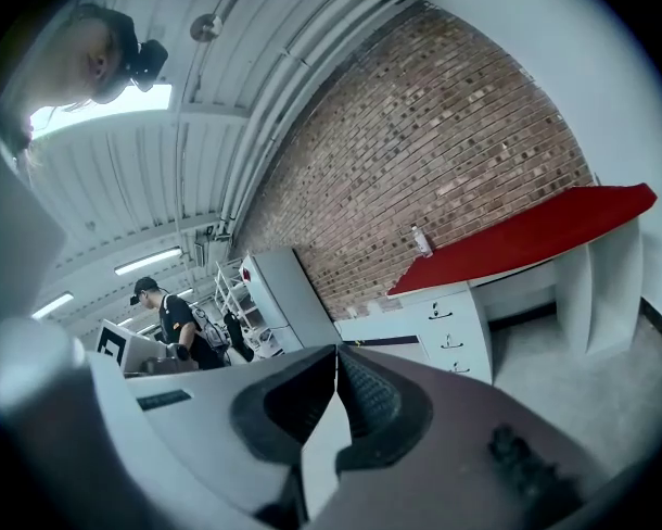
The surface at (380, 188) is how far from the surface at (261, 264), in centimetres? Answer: 137.8 centimetres.
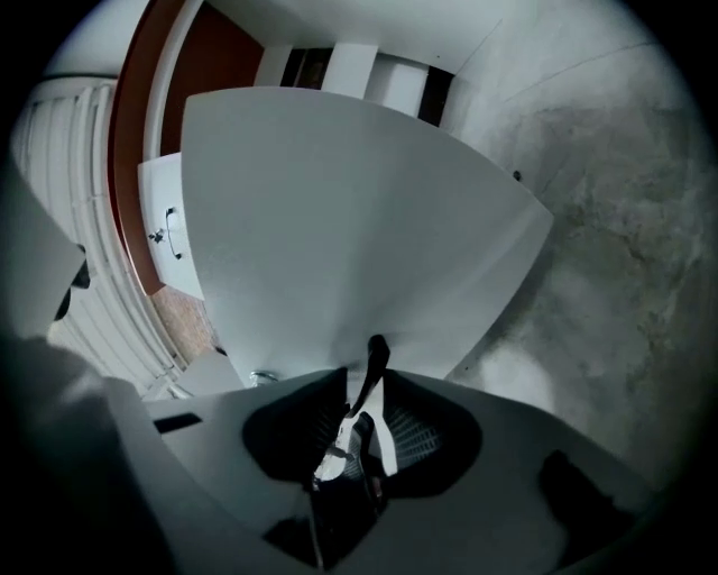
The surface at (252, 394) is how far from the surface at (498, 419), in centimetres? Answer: 9.8 centimetres.
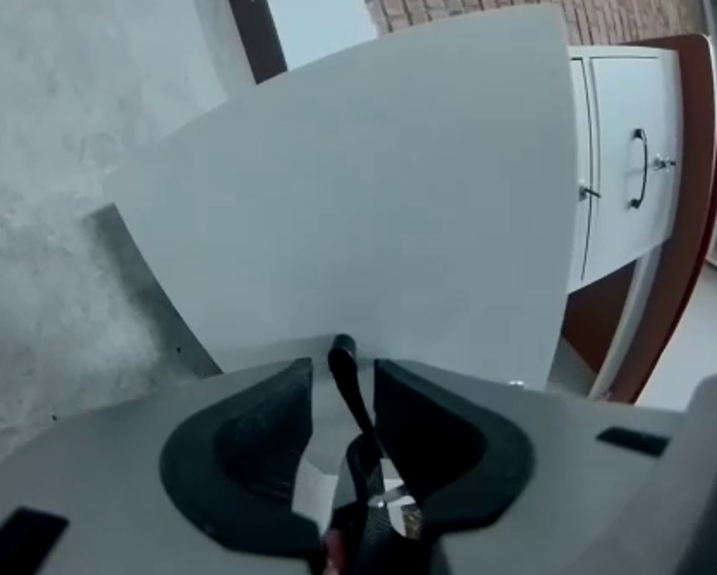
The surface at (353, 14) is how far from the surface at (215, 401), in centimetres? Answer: 84.7 centimetres.
